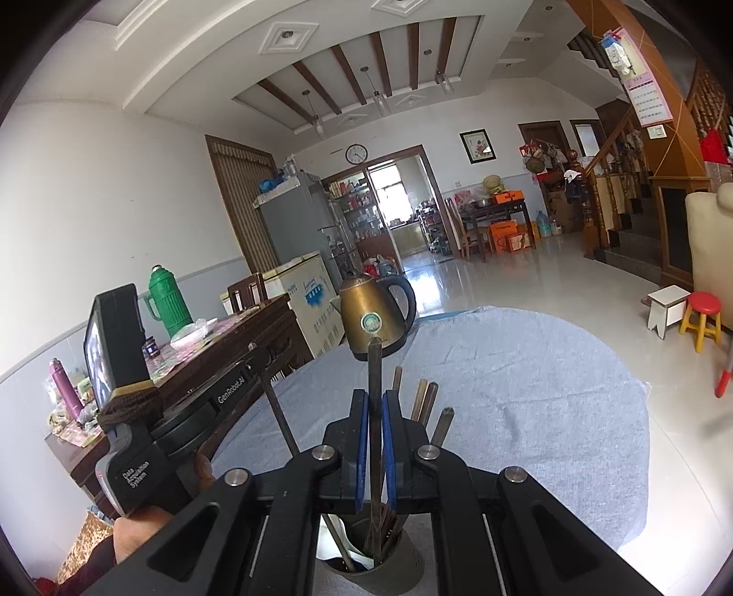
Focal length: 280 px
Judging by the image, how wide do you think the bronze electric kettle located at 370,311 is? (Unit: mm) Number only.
213
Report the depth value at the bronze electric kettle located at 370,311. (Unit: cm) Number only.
71.8
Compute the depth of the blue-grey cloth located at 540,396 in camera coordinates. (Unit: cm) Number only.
39.1
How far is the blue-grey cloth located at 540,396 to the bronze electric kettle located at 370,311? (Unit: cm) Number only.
45.6
